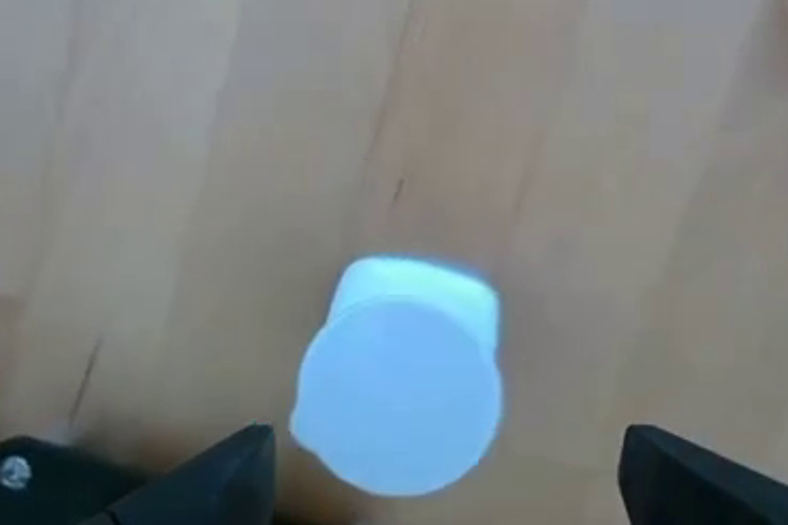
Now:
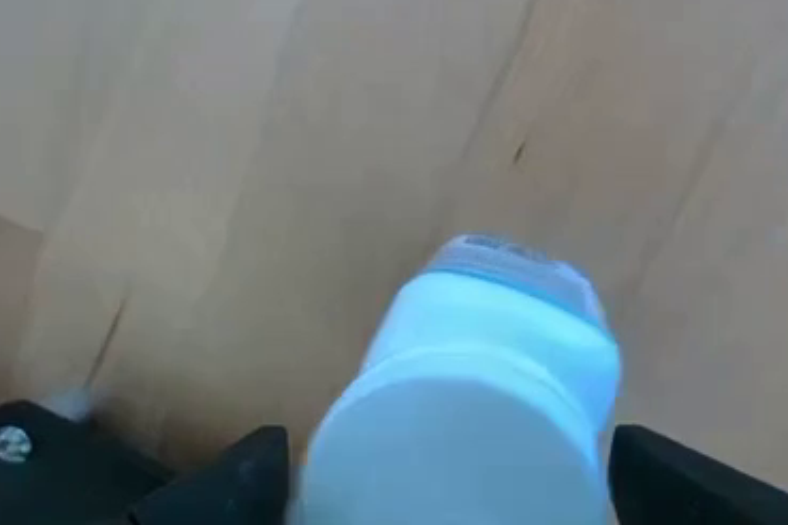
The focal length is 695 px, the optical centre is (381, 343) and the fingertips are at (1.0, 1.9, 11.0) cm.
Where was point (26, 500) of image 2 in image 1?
[27, 522]
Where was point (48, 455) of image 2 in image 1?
[47, 478]
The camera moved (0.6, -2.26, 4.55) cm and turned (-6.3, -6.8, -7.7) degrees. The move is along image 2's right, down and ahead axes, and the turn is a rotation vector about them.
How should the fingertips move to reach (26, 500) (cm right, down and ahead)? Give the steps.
In image 1: (27, 522)
Lens distortion: small
With the camera's turn undone = (27, 522) rotated by (6.3, 6.8, 7.7) degrees = (116, 396)
Shift in y = 396 − 500 = -104 px
Pixels from centre = 396 − 343 = 53 px
Depth = (focal length × move down − pixels from centre × move ahead) / shift = (695 × (-2.26) − 53 × 4.55) / (-104) = (-1570.7 − 241.15) / (-104) = -1811.85 / (-104) = 17.4 cm
Right of the camera = (x − centre x) × depth / focal length = (26 − 381) × 17.4 / 695 = -8.9 cm
Down from the camera = (y − centre y) × depth / focal length = (500 − 343) × 17.4 / 695 = 3.9 cm
Offset = (right, down, depth) − fingertips = (-8.9, 3.9, 17.4) − (1.0, 1.9, 11.0) = (-9.9, 2.0, 6.4) cm
Between the fingers? no
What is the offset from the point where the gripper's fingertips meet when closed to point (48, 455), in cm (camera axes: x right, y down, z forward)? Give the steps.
In image 1: (47, 478)
Lens distortion: small
With the camera's turn undone = (47, 478) rotated by (6.3, 6.8, 7.7) degrees = (137, 358)
Shift in y = 358 − 455 = -97 px
Pixels from centre = 358 − 343 = 15 px
Depth = (focal length × move down − pixels from centre × move ahead) / shift = (695 × (-2.26) − 15 × 4.55) / (-97) = (-1570.7 − 68.25) / (-97) = -1638.95 / (-97) = 16.9 cm
Right of the camera = (x − centre x) × depth / focal length = (48 − 381) × 16.9 / 695 = -8.1 cm
Down from the camera = (y − centre y) × depth / focal length = (455 − 343) × 16.9 / 695 = 2.7 cm
Offset = (right, down, depth) − fingertips = (-8.1, 2.7, 16.9) − (1.0, 1.9, 11.0) = (-9.1, 0.8, 5.9) cm
Between the fingers? no
